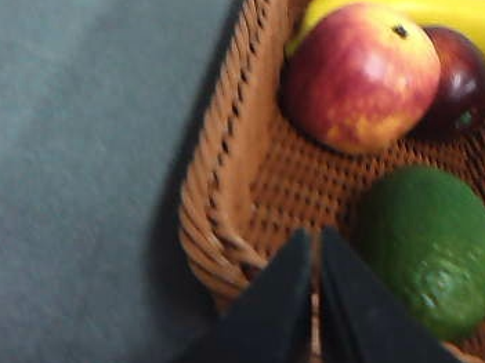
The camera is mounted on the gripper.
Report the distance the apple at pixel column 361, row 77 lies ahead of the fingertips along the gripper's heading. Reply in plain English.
0.161 meters or so.
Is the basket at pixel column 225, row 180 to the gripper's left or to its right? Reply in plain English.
I'd say left.
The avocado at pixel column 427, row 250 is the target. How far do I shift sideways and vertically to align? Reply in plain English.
I'd say 0.041 meters to the right and 0.065 meters down.
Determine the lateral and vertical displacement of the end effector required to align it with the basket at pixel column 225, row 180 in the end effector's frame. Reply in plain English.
The in-plane displacement from the gripper axis to the basket at pixel column 225, row 180 amounts to 0.029 meters to the left and 0.020 meters down.
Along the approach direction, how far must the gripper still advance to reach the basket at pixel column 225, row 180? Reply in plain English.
0.066 meters from the fingertips.
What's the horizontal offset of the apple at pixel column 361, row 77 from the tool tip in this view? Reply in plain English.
That's 0.019 meters to the right.
